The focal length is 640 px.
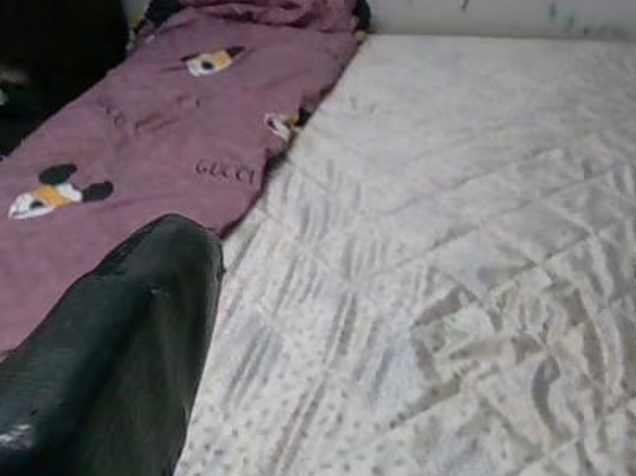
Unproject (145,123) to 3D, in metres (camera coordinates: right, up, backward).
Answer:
(-0.272, 0.183, -1.061)

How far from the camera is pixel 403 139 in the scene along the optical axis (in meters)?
1.00

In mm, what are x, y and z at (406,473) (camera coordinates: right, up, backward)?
(73, -193, -525)

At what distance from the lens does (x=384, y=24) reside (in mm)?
1424

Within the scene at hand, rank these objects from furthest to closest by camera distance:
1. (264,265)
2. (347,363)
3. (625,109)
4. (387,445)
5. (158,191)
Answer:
(625,109)
(158,191)
(264,265)
(347,363)
(387,445)

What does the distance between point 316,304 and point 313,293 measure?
19 mm

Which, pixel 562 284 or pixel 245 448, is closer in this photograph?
pixel 245 448

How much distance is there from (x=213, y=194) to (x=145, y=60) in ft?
1.76

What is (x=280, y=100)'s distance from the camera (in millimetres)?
1086

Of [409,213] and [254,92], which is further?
[254,92]

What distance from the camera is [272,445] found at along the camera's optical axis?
0.56 m

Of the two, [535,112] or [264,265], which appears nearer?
[264,265]

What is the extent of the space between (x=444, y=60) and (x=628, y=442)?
0.91 m

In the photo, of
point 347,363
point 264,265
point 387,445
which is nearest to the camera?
point 387,445

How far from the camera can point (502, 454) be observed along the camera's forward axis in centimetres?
52.7

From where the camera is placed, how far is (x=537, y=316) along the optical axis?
2.152 ft

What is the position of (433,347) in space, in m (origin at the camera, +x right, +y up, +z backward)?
(0.115, -0.109, -0.635)

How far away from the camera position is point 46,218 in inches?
34.54

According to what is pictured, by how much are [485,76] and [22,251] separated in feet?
2.70

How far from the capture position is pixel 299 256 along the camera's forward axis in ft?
2.56

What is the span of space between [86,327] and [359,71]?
1.23 metres

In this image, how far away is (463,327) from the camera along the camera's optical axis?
65.5cm

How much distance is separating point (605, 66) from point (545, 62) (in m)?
0.11
